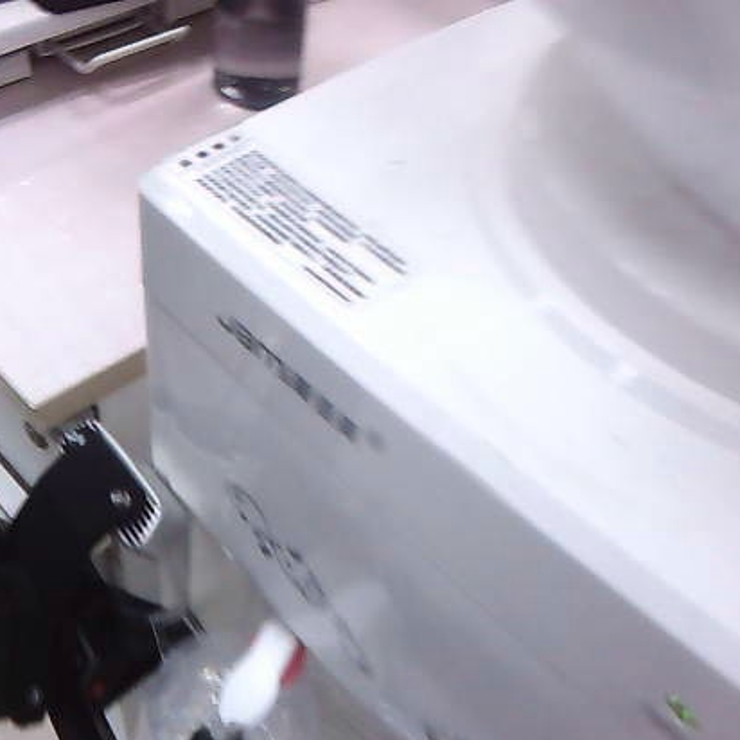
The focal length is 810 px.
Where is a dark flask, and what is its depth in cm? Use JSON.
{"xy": [257, 44], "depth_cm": 59.4}
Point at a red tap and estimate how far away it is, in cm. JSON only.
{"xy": [270, 667], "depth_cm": 32.8}
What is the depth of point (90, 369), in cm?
46.3
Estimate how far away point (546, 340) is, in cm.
21.1
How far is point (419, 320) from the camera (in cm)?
21.4
